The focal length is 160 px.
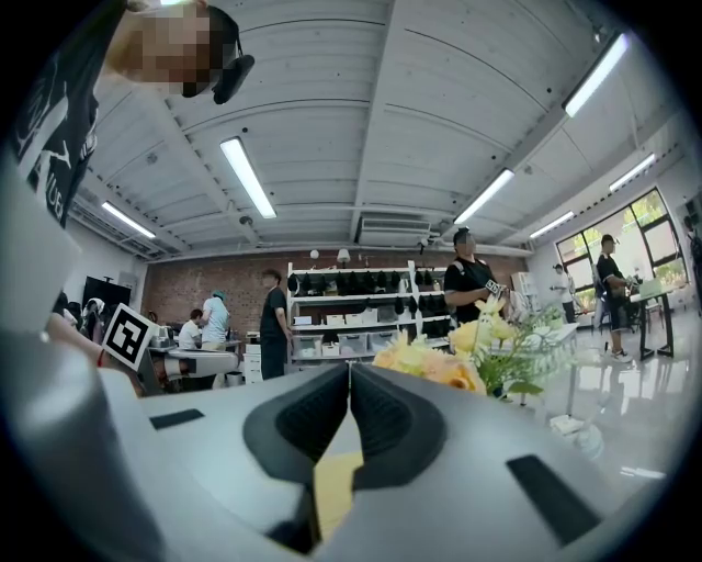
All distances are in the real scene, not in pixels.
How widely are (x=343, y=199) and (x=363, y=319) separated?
190.6 cm

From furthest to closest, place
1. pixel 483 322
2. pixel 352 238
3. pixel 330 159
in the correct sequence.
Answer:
1. pixel 352 238
2. pixel 330 159
3. pixel 483 322

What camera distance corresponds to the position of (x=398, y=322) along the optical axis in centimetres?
242.8

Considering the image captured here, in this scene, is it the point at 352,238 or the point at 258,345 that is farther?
the point at 352,238

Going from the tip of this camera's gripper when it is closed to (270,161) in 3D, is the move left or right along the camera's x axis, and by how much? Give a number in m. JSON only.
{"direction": "left", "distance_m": 1.030}

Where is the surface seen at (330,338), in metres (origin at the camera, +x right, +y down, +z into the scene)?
(-0.392, 0.878, 2.516)

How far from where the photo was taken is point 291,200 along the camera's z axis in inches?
91.69

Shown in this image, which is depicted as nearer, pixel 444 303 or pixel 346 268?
pixel 444 303

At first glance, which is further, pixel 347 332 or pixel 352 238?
pixel 352 238

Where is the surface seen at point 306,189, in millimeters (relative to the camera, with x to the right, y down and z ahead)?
(-710, -1364, 2150)

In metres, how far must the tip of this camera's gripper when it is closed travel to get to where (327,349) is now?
2.27

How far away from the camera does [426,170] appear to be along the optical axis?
1.89m

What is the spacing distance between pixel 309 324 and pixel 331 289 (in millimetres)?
684

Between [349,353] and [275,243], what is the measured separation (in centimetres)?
258.2

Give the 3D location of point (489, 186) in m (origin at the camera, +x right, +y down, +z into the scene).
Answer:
(1.739, -1.260, 1.595)

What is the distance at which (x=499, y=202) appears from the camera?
7.707 feet

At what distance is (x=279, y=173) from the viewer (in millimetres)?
1815

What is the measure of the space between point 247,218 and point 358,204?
1632 mm

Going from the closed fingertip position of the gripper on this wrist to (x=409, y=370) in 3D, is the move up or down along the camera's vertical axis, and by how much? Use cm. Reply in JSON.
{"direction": "down", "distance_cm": 2.2}

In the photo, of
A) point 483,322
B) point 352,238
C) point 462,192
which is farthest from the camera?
point 352,238

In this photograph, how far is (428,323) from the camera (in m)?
2.50

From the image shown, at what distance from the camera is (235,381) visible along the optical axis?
2.12 metres

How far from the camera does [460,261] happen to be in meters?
1.39

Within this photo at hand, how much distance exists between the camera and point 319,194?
2294 millimetres

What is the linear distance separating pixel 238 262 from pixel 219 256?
1.853 feet

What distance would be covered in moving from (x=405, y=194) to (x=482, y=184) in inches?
50.99

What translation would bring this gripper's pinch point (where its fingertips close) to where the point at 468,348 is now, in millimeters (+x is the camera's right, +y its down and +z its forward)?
(106, 4, 16)
